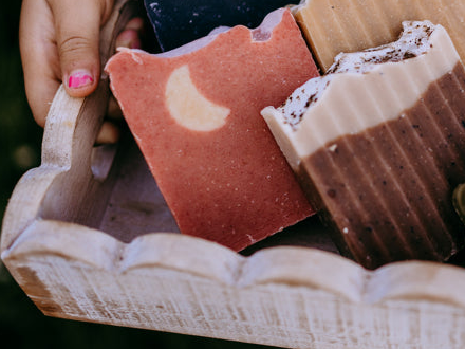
Depth-wise, of the point at 45,31 and the brown and cream soap bar at 389,146, the nearer is the brown and cream soap bar at 389,146.
Along the camera's viewing axis, the point at 440,202 is 26.8 centimetres out.
distance from the point at 440,202 to the point at 45,31 is roughly 18.0 centimetres
The depth of the point at 163,142 is 26.5 centimetres.
The direct distance between the brown and cream soap bar at 389,146 and the point at 163,142 works out to 8.2 centimetres.
Judging by eye, the point at 299,134 is 25.1 centimetres from the camera.
